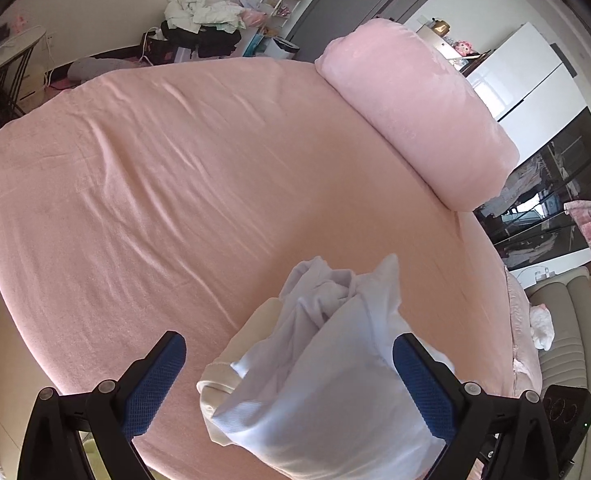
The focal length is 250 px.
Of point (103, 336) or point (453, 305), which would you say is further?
point (453, 305)

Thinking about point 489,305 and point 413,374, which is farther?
point 489,305

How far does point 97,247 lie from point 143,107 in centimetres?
23.1

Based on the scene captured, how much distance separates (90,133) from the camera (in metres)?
0.222

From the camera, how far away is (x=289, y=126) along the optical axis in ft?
1.525

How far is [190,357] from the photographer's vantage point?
0.603 ft

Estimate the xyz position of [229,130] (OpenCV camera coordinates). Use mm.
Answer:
(-101, -174, 363)

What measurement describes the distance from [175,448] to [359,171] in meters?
0.549

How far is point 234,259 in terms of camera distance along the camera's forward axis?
257 mm

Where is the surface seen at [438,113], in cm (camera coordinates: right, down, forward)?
(43.3, -39.4, 61.4)

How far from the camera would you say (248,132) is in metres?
0.385

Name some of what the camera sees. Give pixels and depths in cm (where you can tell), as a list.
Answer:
- white garment [332, 369]
- big pink bed [169, 177]: 26.0 cm
- fat pink pillow [414, 116]: 65.0 cm

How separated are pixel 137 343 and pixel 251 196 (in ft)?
0.712

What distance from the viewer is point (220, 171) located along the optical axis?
30.9cm

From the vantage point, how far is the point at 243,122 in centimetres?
39.3

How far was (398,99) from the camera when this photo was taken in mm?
640

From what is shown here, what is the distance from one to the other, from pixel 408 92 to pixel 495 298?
78.4 cm

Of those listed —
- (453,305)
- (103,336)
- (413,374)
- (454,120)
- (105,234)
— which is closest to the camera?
(413,374)
